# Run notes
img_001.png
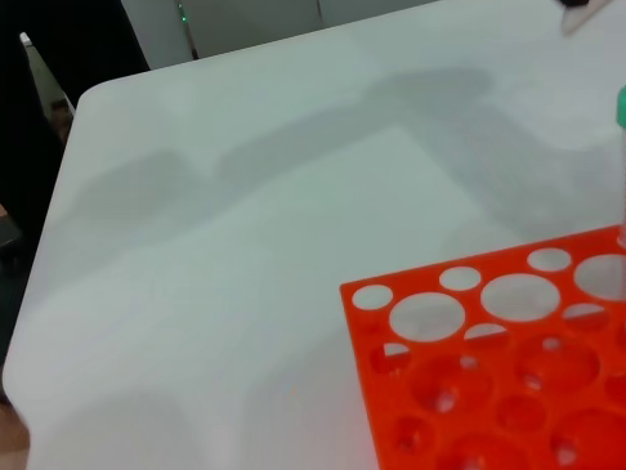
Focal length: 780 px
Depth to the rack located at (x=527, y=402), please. ~26.6 cm
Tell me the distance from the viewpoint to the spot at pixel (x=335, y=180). ~51.8 cm
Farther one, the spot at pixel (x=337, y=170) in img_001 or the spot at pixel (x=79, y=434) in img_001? the spot at pixel (x=337, y=170) in img_001
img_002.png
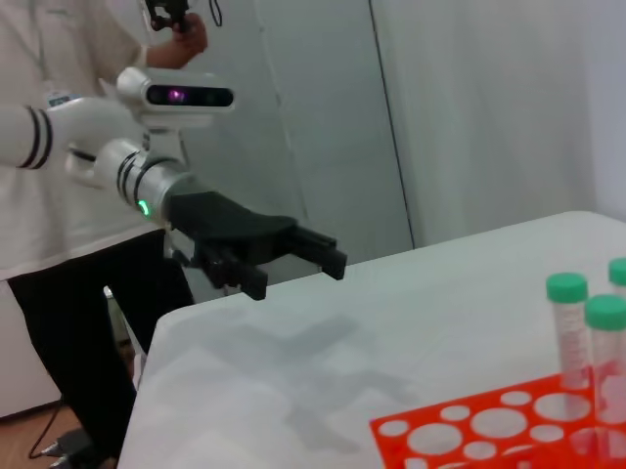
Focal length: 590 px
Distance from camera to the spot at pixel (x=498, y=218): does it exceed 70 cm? yes
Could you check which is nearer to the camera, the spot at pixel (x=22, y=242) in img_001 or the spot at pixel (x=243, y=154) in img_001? the spot at pixel (x=243, y=154) in img_001
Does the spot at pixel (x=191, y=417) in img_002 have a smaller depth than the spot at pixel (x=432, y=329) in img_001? no
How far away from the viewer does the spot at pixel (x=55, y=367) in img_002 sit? ~137.6 cm
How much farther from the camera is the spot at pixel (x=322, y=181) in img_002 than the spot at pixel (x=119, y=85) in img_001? 119.7 cm
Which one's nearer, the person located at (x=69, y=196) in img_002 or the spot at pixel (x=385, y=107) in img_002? the person located at (x=69, y=196) in img_002
